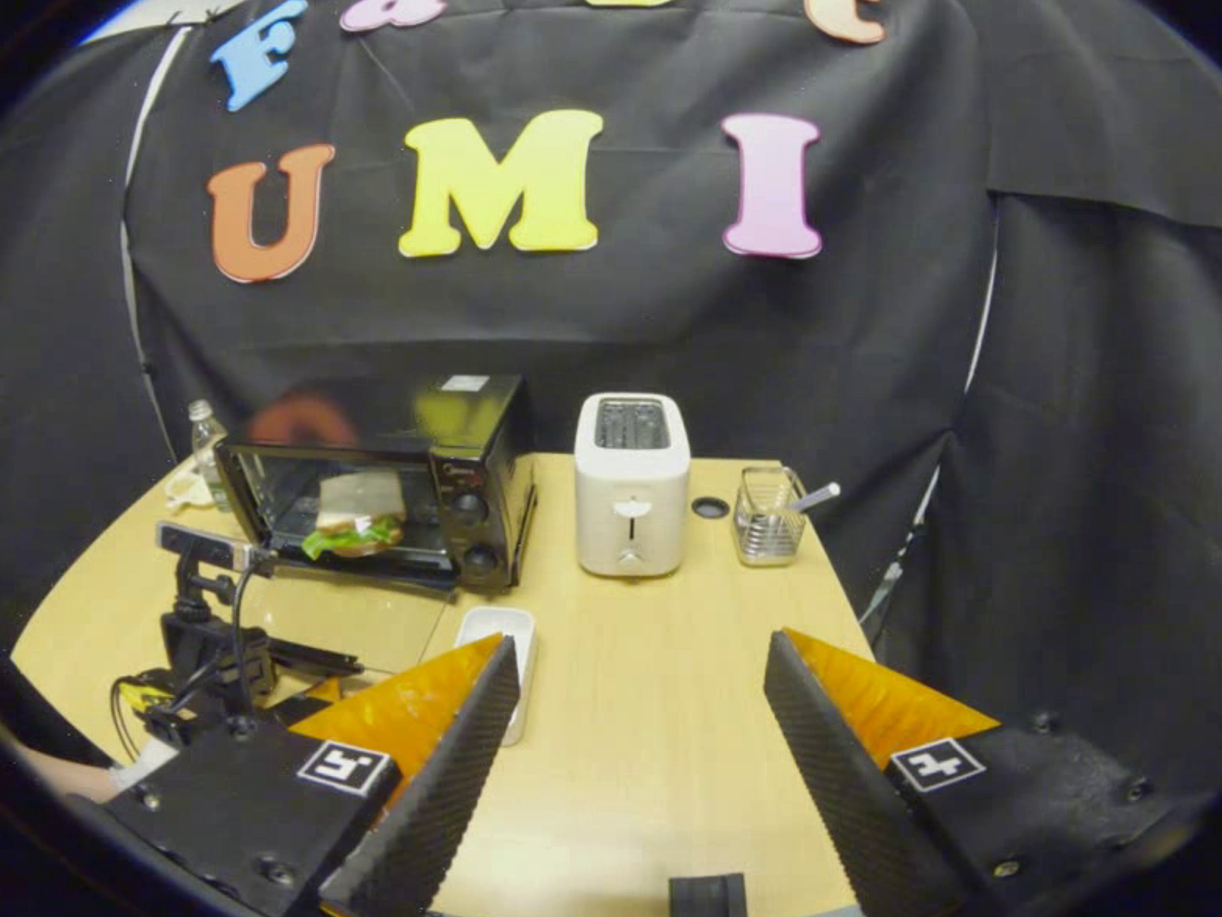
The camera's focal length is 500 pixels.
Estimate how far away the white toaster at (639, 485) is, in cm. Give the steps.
Actual size ~ 11.2 cm
Edge pixels: (576, 485), (687, 485)
Apparent size = 687 - 576 = 111 px
Depth = focal length * actual size / apparent size = 500 * 11.2 / 111 = 50.5 cm
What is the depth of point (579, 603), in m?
0.512
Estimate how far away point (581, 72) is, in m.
0.607
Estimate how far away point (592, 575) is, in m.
0.554
